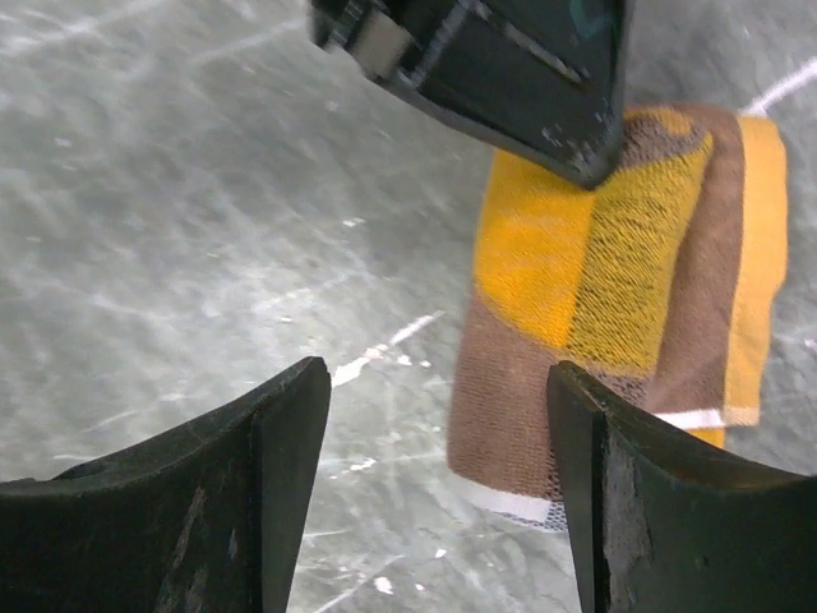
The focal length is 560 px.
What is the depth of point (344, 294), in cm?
22.6
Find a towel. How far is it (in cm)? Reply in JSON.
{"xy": [629, 271], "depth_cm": 16.6}
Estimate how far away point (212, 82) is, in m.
0.227
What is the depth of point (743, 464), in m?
0.075
